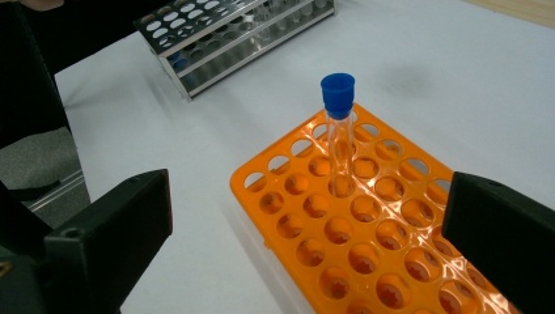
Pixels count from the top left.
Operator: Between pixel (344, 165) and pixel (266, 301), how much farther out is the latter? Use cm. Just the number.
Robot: 4
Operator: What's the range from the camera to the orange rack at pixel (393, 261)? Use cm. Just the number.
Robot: 16
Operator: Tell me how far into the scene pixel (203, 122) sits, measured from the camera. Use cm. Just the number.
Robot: 33
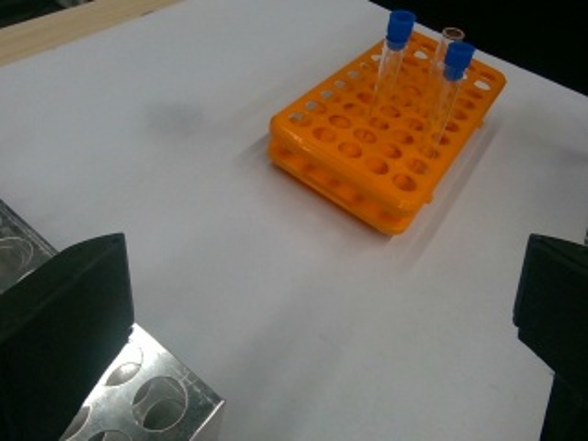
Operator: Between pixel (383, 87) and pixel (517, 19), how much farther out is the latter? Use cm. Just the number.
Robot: 63
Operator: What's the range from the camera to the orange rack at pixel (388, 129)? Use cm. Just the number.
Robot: 31
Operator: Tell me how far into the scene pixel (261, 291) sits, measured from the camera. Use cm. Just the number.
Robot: 26
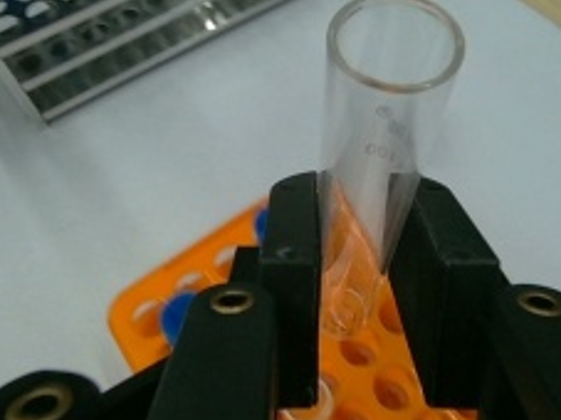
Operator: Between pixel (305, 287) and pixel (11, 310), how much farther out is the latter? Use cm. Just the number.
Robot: 23
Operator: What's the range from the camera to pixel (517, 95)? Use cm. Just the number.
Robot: 36
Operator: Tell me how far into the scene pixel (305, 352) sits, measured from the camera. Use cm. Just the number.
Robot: 8
